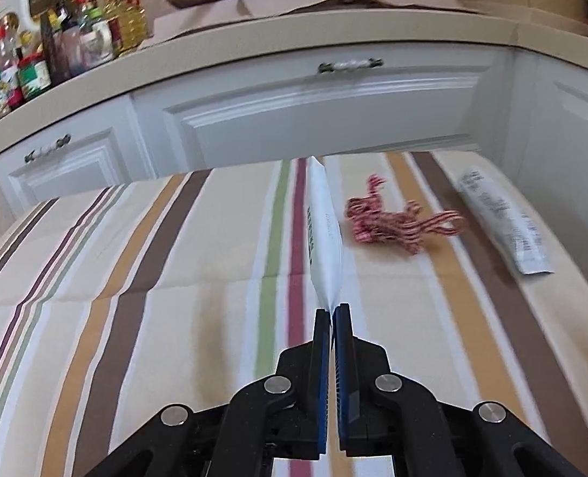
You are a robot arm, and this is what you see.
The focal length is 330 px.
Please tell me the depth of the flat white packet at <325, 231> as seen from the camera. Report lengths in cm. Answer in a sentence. The flat white packet at <325, 231> sits 13 centimetres from the camera.
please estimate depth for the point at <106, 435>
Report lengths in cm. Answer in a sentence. The estimated depth of the point at <106, 435> from the camera is 16 centimetres.
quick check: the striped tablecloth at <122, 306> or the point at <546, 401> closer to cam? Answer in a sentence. Between the point at <546, 401> and the striped tablecloth at <122, 306>, the nearer to the camera turns out to be the point at <546, 401>.
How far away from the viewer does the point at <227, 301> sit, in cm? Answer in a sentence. The point at <227, 301> appears at a camera distance of 24 centimetres.
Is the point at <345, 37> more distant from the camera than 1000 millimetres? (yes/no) No
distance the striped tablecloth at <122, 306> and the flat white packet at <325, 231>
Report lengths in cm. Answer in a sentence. Going straight from the striped tablecloth at <122, 306> to the flat white packet at <325, 231> covers 20 centimetres.
